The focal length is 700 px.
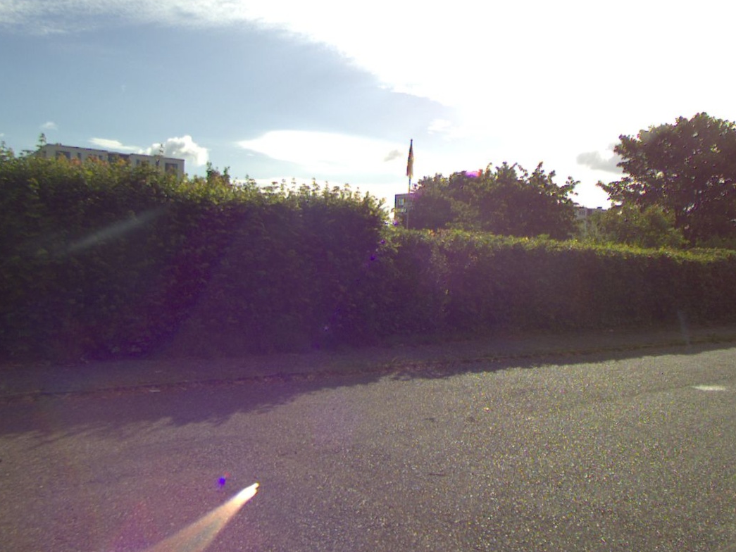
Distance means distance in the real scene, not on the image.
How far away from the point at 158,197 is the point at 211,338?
1900mm

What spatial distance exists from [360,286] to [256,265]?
6.31ft

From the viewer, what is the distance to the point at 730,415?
295 inches

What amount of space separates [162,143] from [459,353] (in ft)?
17.1

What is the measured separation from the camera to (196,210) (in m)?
9.19

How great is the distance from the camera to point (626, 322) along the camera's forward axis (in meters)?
16.5

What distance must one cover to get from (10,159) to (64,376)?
2.47 m

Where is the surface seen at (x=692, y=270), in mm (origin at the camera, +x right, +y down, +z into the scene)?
(8460, -150, 18581)

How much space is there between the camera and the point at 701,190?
3584cm

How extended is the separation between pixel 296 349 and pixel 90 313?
2856 millimetres

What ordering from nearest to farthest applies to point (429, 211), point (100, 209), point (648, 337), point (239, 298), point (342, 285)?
point (100, 209) < point (239, 298) < point (342, 285) < point (648, 337) < point (429, 211)

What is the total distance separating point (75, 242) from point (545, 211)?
2509cm

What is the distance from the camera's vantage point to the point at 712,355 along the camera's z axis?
12774 millimetres

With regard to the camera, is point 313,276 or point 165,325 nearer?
point 165,325

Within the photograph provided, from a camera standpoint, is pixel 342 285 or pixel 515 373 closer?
pixel 515 373

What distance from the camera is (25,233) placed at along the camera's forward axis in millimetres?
7772

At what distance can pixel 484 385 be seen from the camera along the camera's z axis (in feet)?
27.8

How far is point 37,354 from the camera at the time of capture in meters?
7.98

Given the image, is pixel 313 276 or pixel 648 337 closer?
pixel 313 276

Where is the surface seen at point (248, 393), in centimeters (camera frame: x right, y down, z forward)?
(-125, 118, 726)

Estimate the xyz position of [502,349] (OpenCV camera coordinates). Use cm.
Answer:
(214, 113, 1121)

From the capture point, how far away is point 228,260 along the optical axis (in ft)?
30.8

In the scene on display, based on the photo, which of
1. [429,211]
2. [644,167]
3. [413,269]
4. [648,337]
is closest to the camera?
[413,269]
